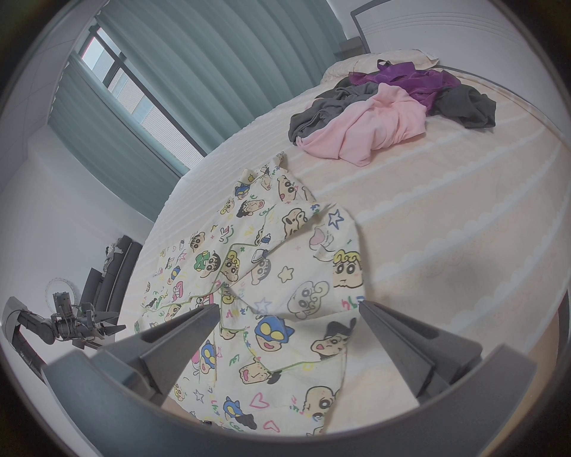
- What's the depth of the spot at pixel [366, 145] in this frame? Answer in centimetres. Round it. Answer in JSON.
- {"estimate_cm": 20}
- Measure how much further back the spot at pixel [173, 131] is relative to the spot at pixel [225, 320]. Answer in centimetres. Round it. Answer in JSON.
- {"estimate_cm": 108}
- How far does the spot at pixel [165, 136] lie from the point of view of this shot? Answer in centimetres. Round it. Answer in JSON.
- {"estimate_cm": 127}
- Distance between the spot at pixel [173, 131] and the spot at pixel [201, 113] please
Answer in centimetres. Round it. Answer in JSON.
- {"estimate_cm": 43}
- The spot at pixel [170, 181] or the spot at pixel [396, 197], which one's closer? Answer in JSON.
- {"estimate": "spot at pixel [396, 197]"}
